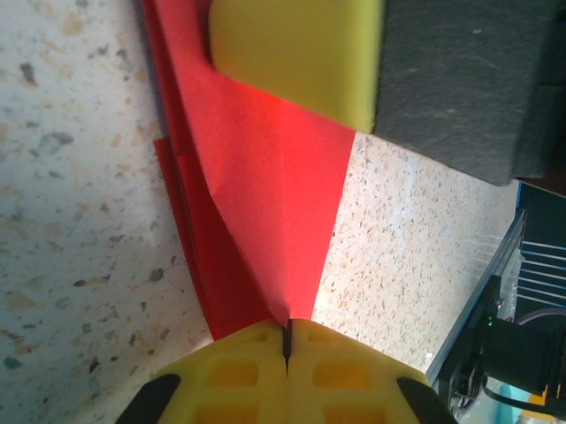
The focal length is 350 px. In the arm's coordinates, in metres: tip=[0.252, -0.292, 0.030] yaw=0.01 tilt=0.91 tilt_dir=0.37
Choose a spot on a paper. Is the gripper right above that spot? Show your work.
Paper: at (274, 203)
Where the gripper would land: (251, 321)
Offset right in the image ~ 0.014 m
Offset up in the image ~ 0.033 m
Image right, in the arm's axes = (cos(yaw), sin(yaw)) = (cos(0.01), sin(0.01)) = (1.000, 0.010)
Image up, in the arm's axes = (-sin(yaw), cos(yaw)) = (-0.010, 1.000)
Move = offset right * image right + offset up * image up = 0.014 * (1.000, 0.010) + 0.033 * (-0.010, 1.000) = (0.014, 0.033) m
Target = tip + move = (0.252, -0.292) + (0.014, 0.033) = (0.266, -0.259) m
Distance to move = sqrt(0.014**2 + 0.033**2) = 0.036 m
Lined up (within 0.02 m)? 0.036 >= 0.02, so no
